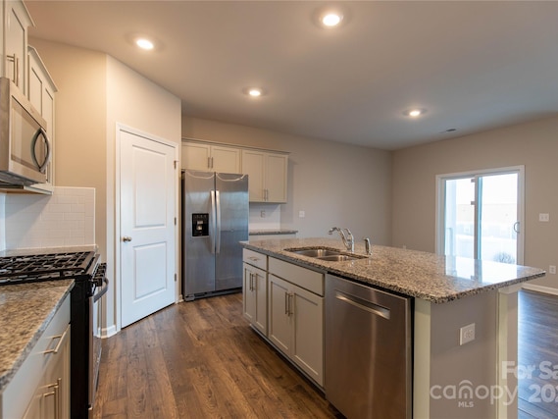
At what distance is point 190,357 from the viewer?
2.37m

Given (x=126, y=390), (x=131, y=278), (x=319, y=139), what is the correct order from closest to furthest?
1. (x=126, y=390)
2. (x=131, y=278)
3. (x=319, y=139)

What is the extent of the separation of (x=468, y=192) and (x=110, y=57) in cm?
579

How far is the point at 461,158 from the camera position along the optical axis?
523 centimetres

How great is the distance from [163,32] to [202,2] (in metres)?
0.54

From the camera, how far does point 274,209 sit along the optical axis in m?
5.24

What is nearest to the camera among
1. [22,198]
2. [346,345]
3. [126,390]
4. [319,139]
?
[346,345]

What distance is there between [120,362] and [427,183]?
591 cm

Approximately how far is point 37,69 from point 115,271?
69.4 inches

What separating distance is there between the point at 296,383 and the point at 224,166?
323 cm

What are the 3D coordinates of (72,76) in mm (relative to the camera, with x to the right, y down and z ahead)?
(-1836, -1186, 2615)

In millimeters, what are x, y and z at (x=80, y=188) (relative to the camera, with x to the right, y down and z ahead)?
(-1783, -186, 2650)

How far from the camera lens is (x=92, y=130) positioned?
2682 millimetres

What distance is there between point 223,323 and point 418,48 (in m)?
3.26

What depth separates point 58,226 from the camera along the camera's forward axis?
2553mm

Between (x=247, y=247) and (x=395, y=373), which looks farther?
(x=247, y=247)

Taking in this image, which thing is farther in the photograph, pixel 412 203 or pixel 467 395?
pixel 412 203

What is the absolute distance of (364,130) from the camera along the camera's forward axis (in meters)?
5.02

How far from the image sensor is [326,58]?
105 inches

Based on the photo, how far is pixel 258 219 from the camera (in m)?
5.10

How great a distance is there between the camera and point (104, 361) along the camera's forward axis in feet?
7.57

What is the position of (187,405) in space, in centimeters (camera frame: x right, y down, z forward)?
(-56, 122, 180)

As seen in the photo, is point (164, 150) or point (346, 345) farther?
point (164, 150)
